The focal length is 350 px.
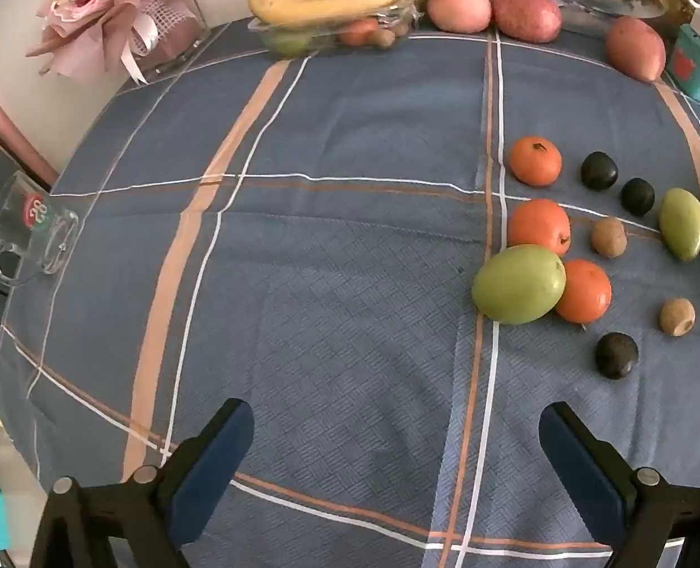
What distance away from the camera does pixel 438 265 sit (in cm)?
19.2

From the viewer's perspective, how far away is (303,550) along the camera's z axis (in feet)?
0.474

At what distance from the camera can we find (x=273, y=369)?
0.189 m

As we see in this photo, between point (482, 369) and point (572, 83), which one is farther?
point (572, 83)

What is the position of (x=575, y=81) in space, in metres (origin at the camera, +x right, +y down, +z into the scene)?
(0.204, -0.196, 0.230)

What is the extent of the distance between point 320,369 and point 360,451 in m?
0.050

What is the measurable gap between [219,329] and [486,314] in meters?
0.160

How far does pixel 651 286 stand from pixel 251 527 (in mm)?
283

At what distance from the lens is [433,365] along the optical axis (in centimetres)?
17.1

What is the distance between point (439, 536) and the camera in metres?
0.134

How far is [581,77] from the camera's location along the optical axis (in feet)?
0.760

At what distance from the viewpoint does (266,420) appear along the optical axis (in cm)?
17.9

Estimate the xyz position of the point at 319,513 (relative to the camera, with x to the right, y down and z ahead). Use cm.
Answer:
(-2.0, 12.0, 15.2)

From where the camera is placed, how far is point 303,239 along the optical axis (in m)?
0.219

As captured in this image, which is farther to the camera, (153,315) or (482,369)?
(153,315)

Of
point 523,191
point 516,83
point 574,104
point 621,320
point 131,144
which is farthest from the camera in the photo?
point 131,144

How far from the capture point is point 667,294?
0.488ft

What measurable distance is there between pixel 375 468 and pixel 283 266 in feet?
0.429

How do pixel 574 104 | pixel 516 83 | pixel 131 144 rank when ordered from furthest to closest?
pixel 131 144, pixel 516 83, pixel 574 104

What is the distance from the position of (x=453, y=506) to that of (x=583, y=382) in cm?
9.5

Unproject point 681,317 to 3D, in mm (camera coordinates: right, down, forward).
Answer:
(192, 17, 130)

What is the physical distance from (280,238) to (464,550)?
0.215 metres

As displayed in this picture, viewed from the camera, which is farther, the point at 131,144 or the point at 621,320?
the point at 131,144
